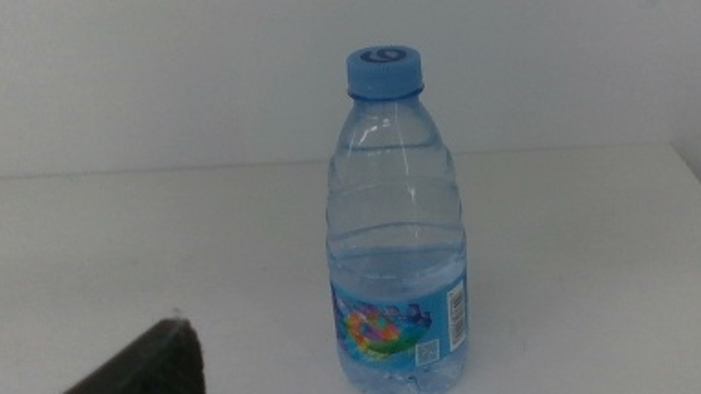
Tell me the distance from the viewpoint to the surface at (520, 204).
Approximately 0.583 metres.

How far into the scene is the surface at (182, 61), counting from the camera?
Approximately 0.641 metres.

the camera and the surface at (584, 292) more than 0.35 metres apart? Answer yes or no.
Yes.

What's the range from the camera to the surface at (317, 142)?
Approximately 0.668 metres.

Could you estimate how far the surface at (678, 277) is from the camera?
Approximately 0.488 metres.

